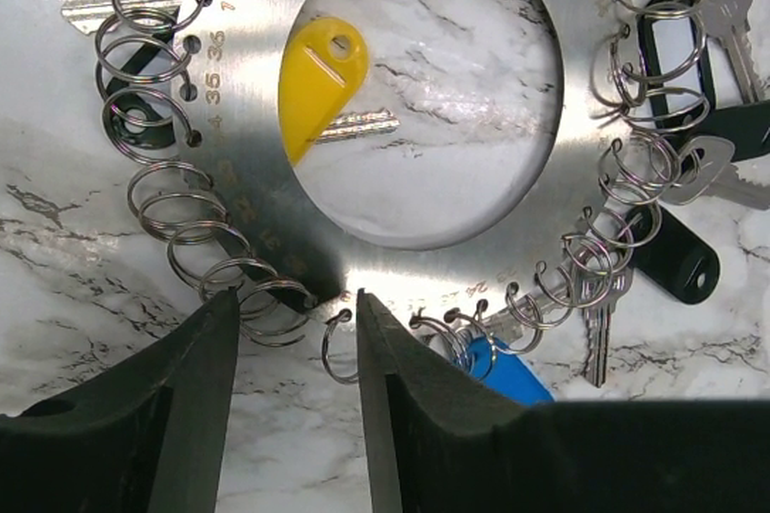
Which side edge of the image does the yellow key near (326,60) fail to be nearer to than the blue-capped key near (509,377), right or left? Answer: Right.
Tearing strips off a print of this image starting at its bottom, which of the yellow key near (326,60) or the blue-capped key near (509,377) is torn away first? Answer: The blue-capped key.
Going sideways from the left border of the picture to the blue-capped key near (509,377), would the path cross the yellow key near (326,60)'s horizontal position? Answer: Yes.
